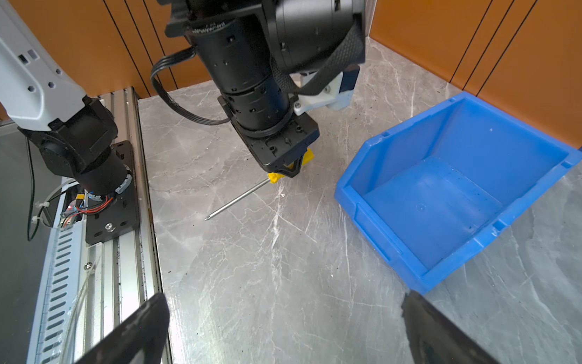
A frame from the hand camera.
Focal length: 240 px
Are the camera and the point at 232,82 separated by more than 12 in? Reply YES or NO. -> NO
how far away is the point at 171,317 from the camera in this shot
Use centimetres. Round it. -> 29 cm
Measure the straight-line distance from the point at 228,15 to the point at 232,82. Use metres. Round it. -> 0.04 m
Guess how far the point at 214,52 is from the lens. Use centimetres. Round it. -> 16 cm
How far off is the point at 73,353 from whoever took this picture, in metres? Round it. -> 0.27 m
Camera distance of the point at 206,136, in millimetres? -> 474 mm
